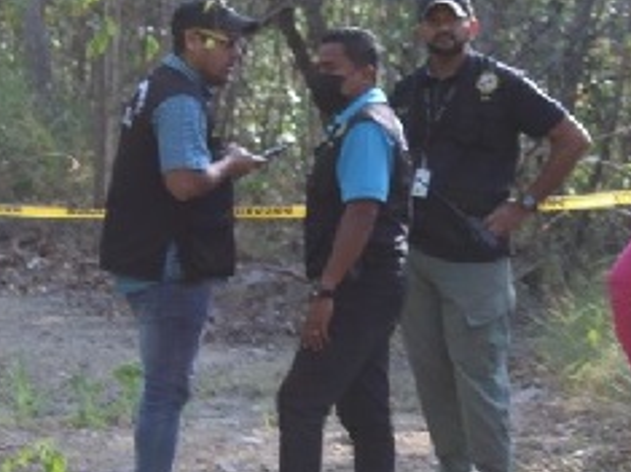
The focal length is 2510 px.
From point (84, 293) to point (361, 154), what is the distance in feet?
24.3

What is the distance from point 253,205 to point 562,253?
2.17 metres

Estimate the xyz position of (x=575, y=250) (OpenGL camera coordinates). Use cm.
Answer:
(147, -8, -1411)

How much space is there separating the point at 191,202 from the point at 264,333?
6081 millimetres

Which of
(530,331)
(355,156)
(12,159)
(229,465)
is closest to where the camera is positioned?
(355,156)

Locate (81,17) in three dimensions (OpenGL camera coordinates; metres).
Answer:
(-1.46, 1.37, -15.91)

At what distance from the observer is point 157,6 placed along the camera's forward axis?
1508 centimetres

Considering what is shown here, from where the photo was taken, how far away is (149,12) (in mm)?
15189

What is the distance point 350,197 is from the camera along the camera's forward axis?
7.85 m

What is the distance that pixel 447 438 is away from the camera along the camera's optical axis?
8970mm

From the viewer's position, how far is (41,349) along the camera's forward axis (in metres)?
13.3

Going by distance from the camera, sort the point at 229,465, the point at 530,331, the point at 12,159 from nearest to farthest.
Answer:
the point at 229,465 < the point at 530,331 < the point at 12,159

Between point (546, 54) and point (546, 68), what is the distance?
0.09 meters

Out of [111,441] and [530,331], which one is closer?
[111,441]

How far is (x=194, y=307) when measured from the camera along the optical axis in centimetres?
824

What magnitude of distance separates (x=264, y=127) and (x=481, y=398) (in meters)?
7.04

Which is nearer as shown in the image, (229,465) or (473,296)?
(473,296)

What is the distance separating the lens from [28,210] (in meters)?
14.2

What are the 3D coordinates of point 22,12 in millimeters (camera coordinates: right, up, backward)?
(-1954, 1501, -17018)

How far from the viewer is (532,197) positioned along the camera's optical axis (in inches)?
344

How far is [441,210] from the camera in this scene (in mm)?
8688

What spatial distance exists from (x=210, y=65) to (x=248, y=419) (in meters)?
3.75
